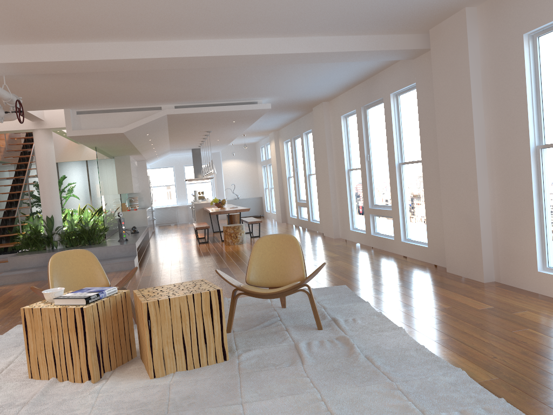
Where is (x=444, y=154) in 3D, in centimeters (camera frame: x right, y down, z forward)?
(190, -60, 543)

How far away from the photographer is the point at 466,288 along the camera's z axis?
4.79 meters

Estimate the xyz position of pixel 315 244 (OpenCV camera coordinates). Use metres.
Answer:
(0.73, 0.69, 8.96)

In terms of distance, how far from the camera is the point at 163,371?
3.20 meters

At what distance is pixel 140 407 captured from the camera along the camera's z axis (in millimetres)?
2769

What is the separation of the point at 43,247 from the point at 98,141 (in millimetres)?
2173

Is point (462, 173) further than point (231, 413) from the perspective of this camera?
Yes

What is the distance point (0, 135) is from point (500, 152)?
1069 centimetres

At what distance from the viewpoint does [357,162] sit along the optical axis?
8622 millimetres

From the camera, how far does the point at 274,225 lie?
543 inches

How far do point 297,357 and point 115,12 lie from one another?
321 centimetres

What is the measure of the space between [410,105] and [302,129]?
5.08 m

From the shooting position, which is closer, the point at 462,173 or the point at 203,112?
the point at 462,173

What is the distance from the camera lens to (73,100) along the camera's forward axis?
7.11 meters

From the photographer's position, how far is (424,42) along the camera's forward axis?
18.4ft

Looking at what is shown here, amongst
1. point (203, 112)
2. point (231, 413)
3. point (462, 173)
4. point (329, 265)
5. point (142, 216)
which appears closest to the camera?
point (231, 413)

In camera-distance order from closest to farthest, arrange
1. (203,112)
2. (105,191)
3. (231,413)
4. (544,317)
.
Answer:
(231,413) < (544,317) < (203,112) < (105,191)

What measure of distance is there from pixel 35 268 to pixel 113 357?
5.40 meters

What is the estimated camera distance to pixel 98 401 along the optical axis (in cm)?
288

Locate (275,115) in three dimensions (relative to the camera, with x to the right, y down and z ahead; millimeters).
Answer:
(-18, -2058, 10766)

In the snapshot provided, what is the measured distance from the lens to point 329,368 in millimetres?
3078

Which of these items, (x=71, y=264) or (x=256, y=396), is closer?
(x=256, y=396)

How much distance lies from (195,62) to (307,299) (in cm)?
285
